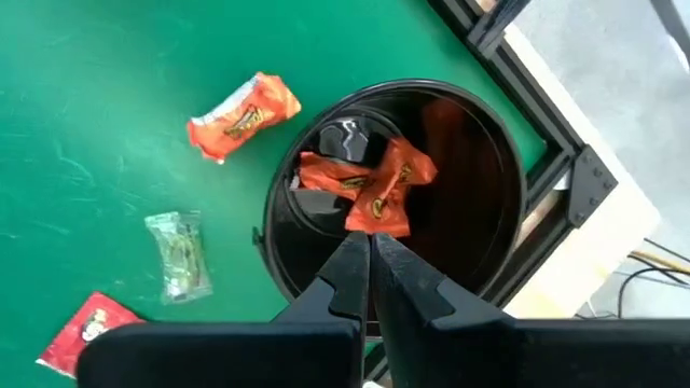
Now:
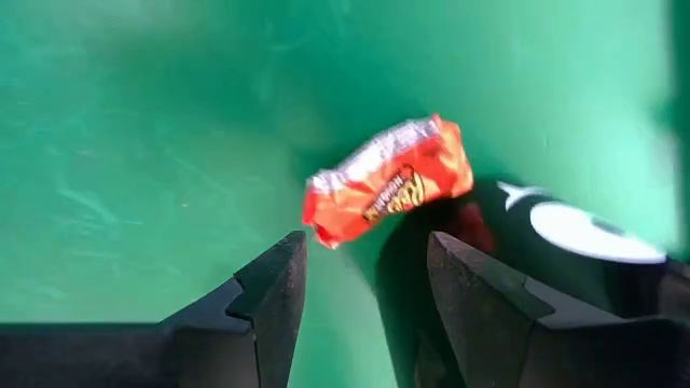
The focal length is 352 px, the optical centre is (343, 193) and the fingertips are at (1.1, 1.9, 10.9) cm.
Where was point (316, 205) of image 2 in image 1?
[198, 133]
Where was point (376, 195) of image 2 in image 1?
[235, 123]
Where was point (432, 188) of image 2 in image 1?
[270, 113]
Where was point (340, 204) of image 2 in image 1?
[213, 132]
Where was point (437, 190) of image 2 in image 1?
[273, 114]
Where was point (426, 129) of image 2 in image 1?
[256, 81]
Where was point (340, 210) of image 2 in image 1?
[214, 136]
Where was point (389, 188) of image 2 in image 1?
[243, 118]
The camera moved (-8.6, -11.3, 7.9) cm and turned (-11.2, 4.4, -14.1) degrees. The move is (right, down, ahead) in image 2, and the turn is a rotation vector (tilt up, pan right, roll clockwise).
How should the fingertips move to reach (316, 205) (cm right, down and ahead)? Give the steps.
In image 1: (198, 133)
Lens distortion: small
Corrected for the turn = (198, 133) rotated by (11.2, -4.4, 14.1) degrees = (185, 14)
Disparity in y = 14 − 205 = -191 px
Pixels from centre = 14 − 193 = -179 px
Depth = (focal length × move down − pixels from centre × move ahead) / disparity = (352 × (-11.3) − (-179) × 7.9) / (-191) = (-3977.6 − (-1414.1)) / (-191) = -2563.5 / (-191) = 13.4 cm
Right of the camera = (x − centre x) × depth / focal length = (316 − 343) × 13.4 / 352 = -1.0 cm
Down from the camera = (y − centre y) × depth / focal length = (205 − 193) × 13.4 / 352 = 0.5 cm
From the fingertips = (right, down, depth) − fingertips = (-1.0, 0.5, 13.4) − (1.1, 1.9, 10.9) = (-2.1, -1.4, 2.5) cm
Would closing now pinch that exact spot? no
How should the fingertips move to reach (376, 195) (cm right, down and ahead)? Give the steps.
In image 1: (235, 123)
Lens distortion: small
Corrected for the turn = (235, 123) rotated by (11.2, -4.4, 14.1) degrees = (228, 14)
Disparity in y = 14 − 195 = -181 px
Pixels from centre = 14 − 193 = -179 px
Depth = (focal length × move down − pixels from centre × move ahead) / disparity = (352 × (-11.3) − (-179) × 7.9) / (-181) = (-3977.6 − (-1414.1)) / (-181) = -2563.5 / (-181) = 14.2 cm
Right of the camera = (x − centre x) × depth / focal length = (376 − 343) × 14.2 / 352 = 1.3 cm
Down from the camera = (y − centre y) × depth / focal length = (195 − 193) × 14.2 / 352 = 0.1 cm
From the fingertips = (right, down, depth) − fingertips = (1.3, 0.1, 14.2) − (1.1, 1.9, 10.9) = (0.2, -1.8, 3.3) cm
Would closing now pinch that exact spot? no
